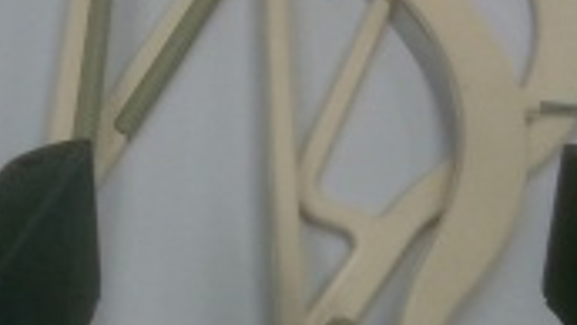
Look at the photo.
how far away is the surface at (531, 135) from the surface at (253, 273)
No need to be exact. Tell me briefly.
Answer: About 91 mm, straight-line.
In this image, which is closer: the surface at (528, 18) or the surface at (119, 189)? Tell me briefly.
Answer: I'd say the surface at (119, 189).
How far away from the viewer does the surface at (152, 165) sit? No need to be exact. Tell me briefly.
Answer: Roughly 196 mm.
